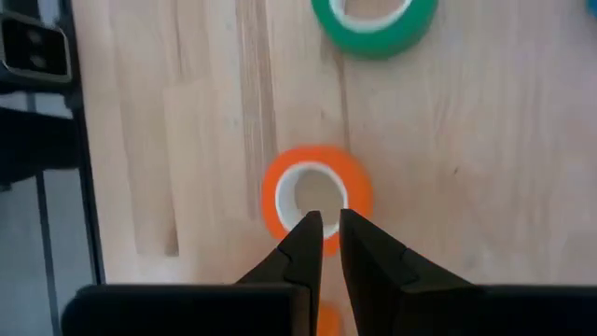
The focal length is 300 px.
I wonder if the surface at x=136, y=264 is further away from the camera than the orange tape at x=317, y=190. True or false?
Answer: true
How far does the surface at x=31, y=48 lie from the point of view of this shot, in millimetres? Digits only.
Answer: 229
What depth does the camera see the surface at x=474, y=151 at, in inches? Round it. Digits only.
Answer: 6
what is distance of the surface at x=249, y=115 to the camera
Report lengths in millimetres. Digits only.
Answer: 207
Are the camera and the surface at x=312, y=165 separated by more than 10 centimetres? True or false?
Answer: true
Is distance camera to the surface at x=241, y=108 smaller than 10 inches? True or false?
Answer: true
